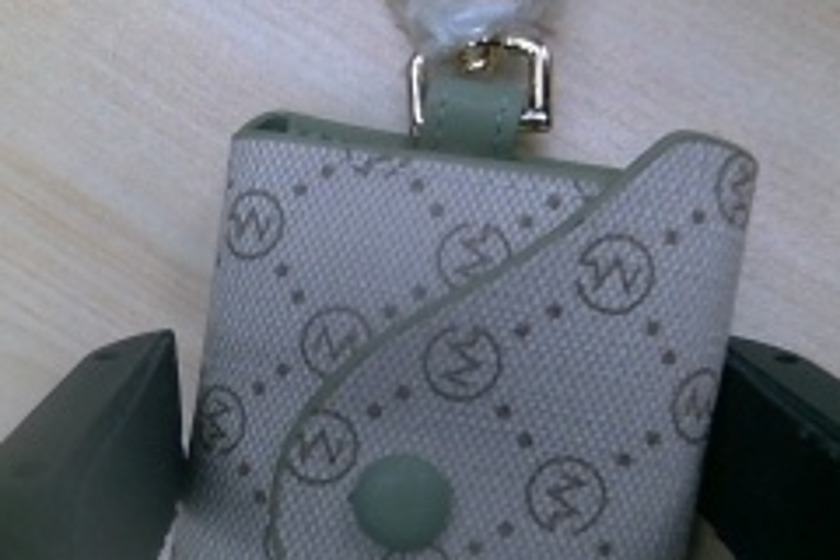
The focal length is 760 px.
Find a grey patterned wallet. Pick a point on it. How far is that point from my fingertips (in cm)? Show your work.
Where the fingertips would meet: pixel (426, 376), depth ≈ 11.2 cm
Grey patterned wallet: pixel (467, 323), depth ≈ 8.2 cm
Ahead = object depth - fingertip depth = 8.2 - 11.2 = -3.0 cm
Right of the fingertips ≈ 0.2 cm
Down from the fingertips ≈ -0.7 cm
Total distance = sqrt(ahead^2 + right^2 + down^2) = sqrt((-3.0)^2 + 0.2^2 + (-0.7)^2) = 3.1 cm
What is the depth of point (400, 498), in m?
0.08
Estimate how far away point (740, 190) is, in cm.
8.3
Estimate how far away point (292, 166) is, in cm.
9.2
